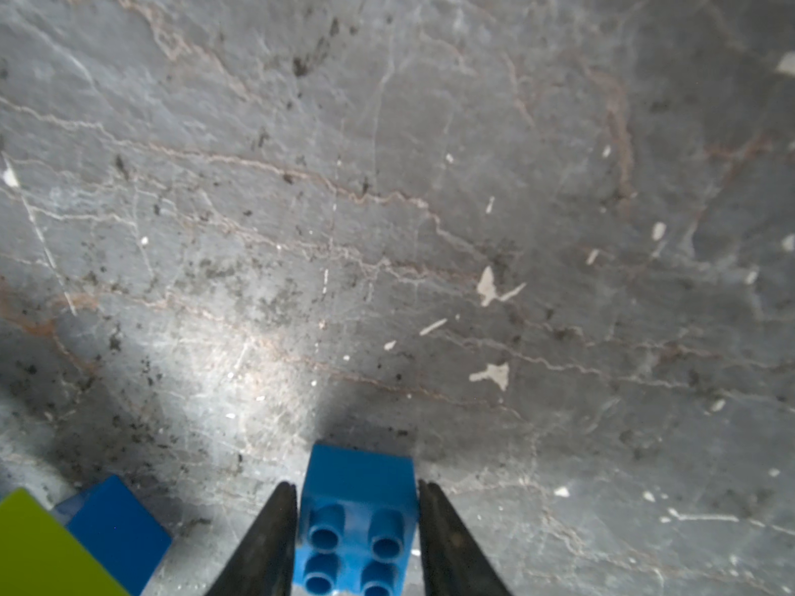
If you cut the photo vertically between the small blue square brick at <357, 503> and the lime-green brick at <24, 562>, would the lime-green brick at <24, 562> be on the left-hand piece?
Yes
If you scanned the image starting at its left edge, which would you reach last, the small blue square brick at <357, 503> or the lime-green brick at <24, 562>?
The small blue square brick
